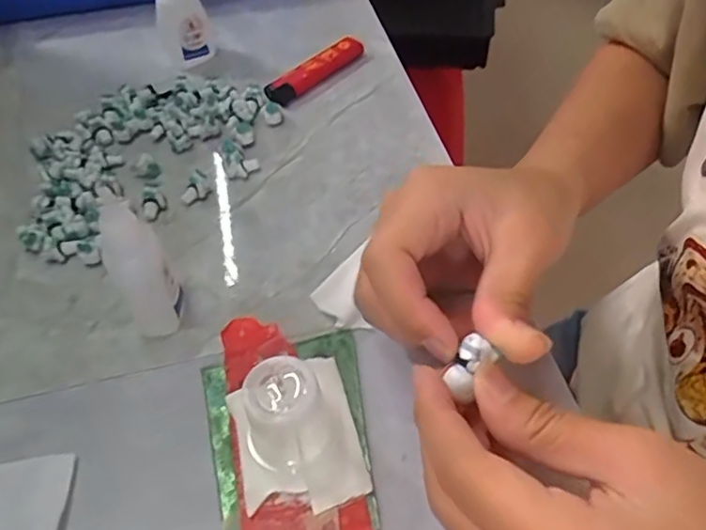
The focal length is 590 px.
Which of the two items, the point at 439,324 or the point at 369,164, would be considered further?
the point at 369,164

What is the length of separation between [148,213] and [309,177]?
0.091 metres

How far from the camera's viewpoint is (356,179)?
1.111ft

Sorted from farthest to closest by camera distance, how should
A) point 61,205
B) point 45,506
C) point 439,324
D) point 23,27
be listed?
point 23,27 → point 61,205 → point 45,506 → point 439,324

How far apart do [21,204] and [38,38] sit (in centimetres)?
19.7

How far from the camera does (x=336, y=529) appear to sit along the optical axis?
0.215 metres

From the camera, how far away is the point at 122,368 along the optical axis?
268 mm

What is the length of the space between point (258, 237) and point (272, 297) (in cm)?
4.2

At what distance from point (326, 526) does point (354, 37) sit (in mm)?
332

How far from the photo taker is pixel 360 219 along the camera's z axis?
31.7cm

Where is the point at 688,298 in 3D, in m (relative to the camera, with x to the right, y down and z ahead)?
(0.173, 0.017, 0.304)

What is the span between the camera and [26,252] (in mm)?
313

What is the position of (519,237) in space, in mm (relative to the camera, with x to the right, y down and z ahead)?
(62, -10, 221)

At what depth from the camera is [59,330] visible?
0.281m

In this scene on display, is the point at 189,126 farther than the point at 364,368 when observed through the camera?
Yes

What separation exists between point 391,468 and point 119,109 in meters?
0.286

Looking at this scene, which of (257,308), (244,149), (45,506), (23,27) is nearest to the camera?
(45,506)

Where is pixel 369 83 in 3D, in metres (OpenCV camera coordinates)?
(0.011, -0.123, 0.399)

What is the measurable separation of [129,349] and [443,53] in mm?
665

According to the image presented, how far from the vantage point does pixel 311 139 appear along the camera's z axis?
364mm

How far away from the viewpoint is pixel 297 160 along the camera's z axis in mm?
352

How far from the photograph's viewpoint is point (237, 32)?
0.453 metres
